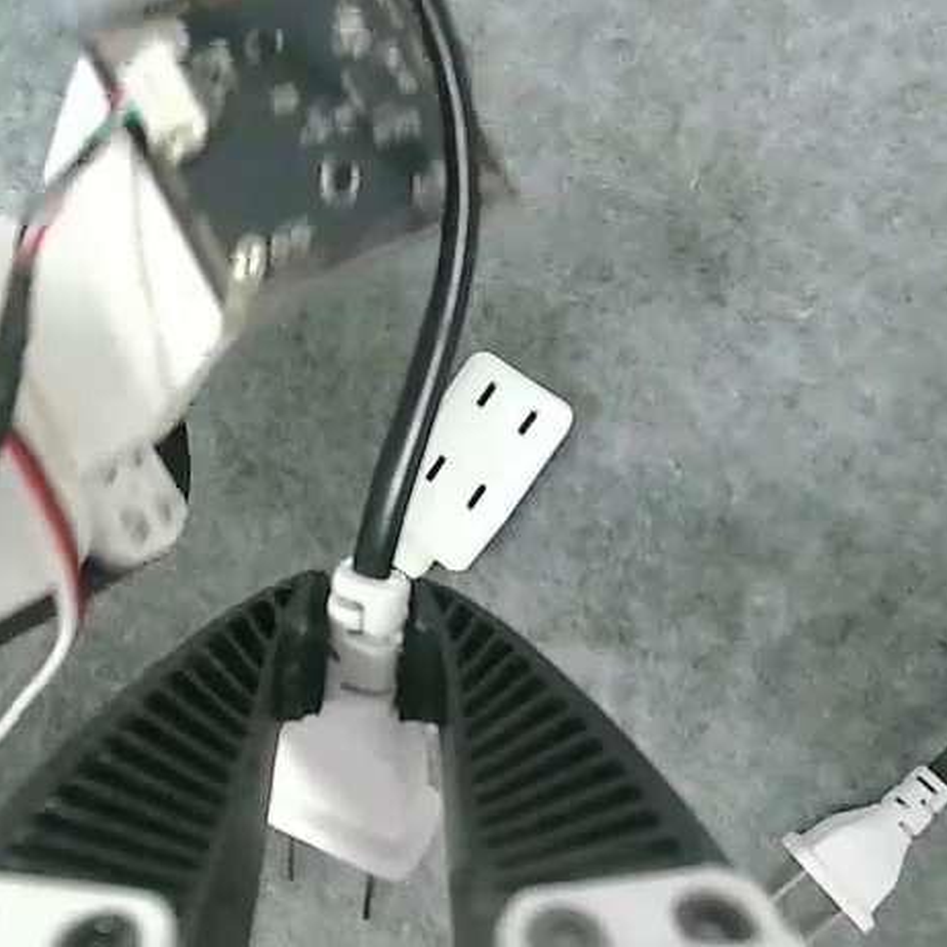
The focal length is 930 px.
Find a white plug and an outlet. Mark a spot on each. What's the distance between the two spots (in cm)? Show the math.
White plug: at (853, 853), depth ≈ 22.8 cm
Outlet: at (503, 425), depth ≈ 24.9 cm
Difference across the image ≈ 13.4 cm
Depth difference = 24.9 - 22.8 = 2.1 cm
Total distance = √(difference across the image² + depth difference²) = √(13.4² + 2.1²) = 13.6 cm
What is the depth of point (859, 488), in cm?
24.2
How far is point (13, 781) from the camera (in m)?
0.251
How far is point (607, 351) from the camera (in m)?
0.252
